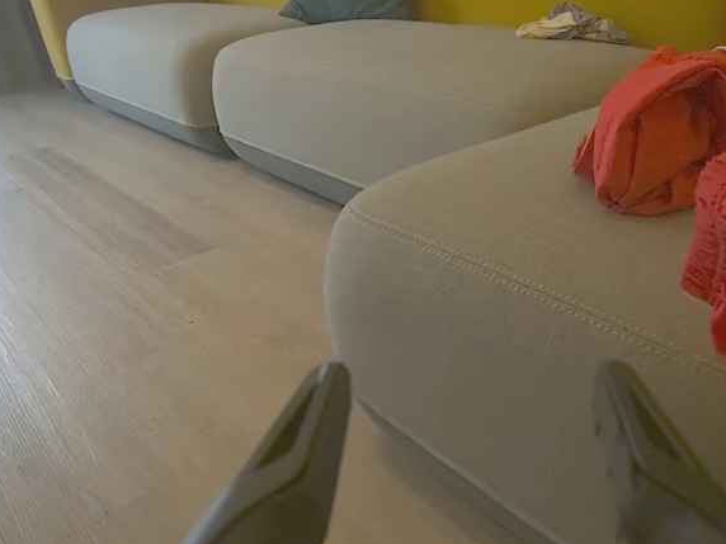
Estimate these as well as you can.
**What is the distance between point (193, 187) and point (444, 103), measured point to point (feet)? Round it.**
3

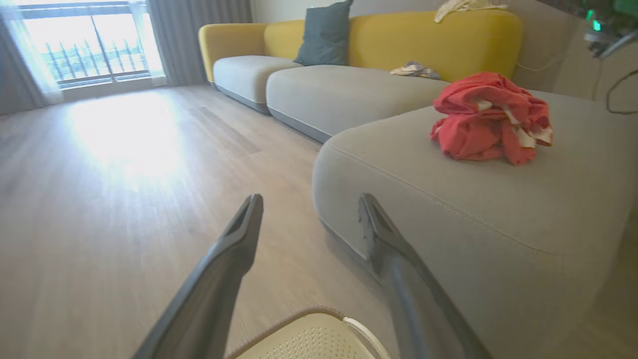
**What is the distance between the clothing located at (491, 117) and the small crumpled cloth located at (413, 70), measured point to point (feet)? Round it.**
3

